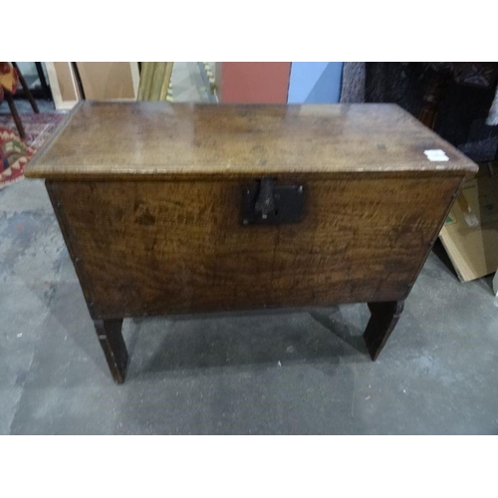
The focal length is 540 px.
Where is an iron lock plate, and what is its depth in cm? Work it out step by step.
Location: (272, 203)
Edges: (242, 205), (303, 201)
Apparent size = √((303 − 242)² + (205 − 201)²) = 61 px
Physical size ≈ 11.8 cm
Distance from the camera = focal length × physical size ÷ apparent size = 540 × 11.8 ÷ 61 = 104.5 cm
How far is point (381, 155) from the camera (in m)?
1.08
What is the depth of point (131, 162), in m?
1.01
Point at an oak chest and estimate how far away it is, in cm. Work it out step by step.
Location: (245, 209)
Edges: (58, 213), (452, 201)
Apparent size = √((452 − 58)² + (213 − 201)²) = 394 px
Physical size ≈ 81.3 cm
Distance from the camera = focal length × physical size ÷ apparent size = 540 × 81.3 ÷ 394 = 111.4 cm
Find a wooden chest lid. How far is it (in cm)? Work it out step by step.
Location: (240, 141)
Edges: (45, 145), (471, 161)
Apparent size = √((471 − 45)² + (161 − 145)²) = 426 px
Physical size ≈ 87.9 cm
Distance from the camera = focal length × physical size ÷ apparent size = 540 × 87.9 ÷ 426 = 111.4 cm
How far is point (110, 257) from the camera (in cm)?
109.7
